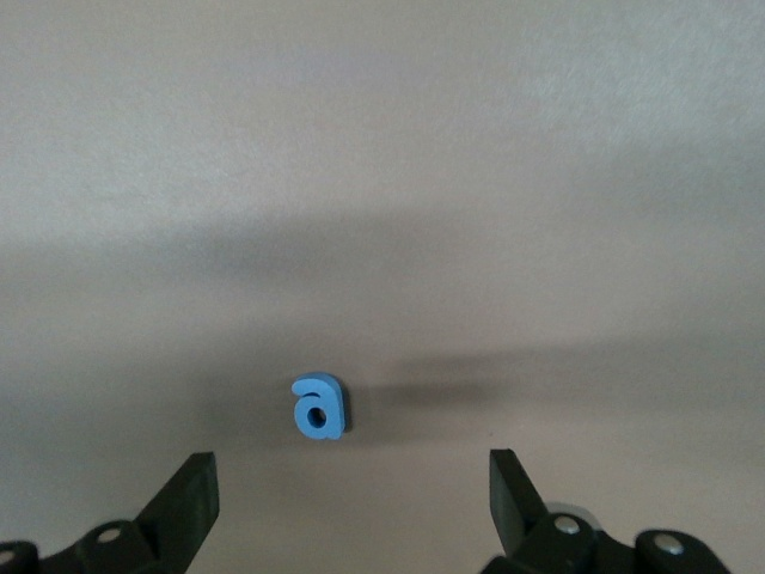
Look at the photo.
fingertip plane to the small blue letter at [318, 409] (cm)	7.3
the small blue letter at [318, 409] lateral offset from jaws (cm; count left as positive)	2.3
